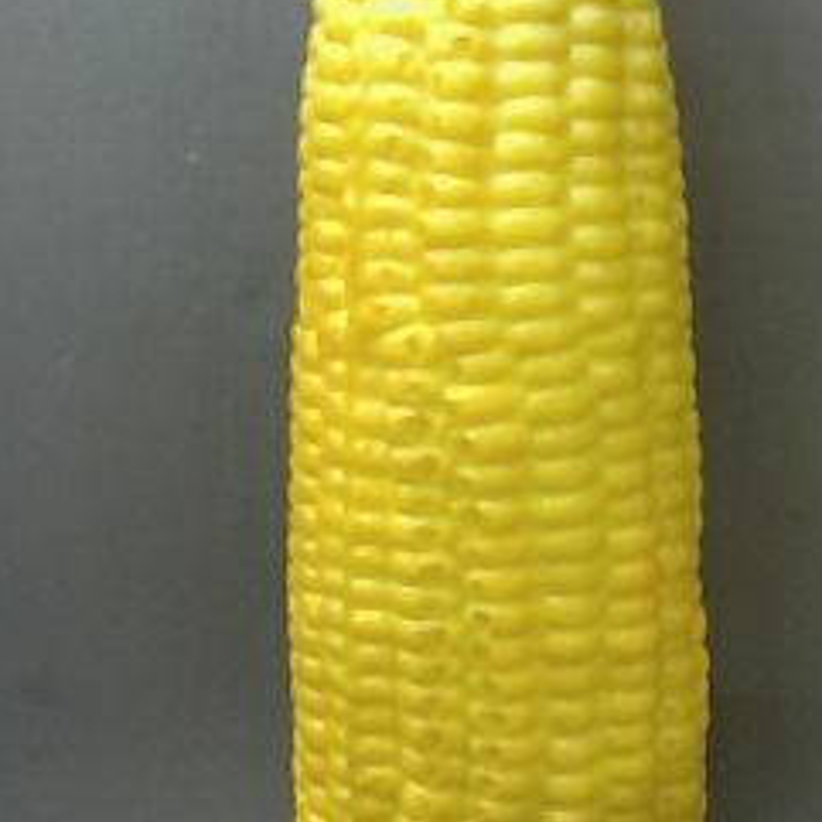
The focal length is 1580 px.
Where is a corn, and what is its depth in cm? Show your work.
Location: (496, 602)
Edge pixels: (295, 400), (694, 400)
Apparent span = 694 − 295 = 399 px
Physical span ≈ 4.5 cm
Depth = focal length × physical span / apparent span = 1580 × 4.5 / 399 = 17.8 cm
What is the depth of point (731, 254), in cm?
20.0
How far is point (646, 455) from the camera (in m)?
0.17
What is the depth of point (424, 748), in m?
0.17
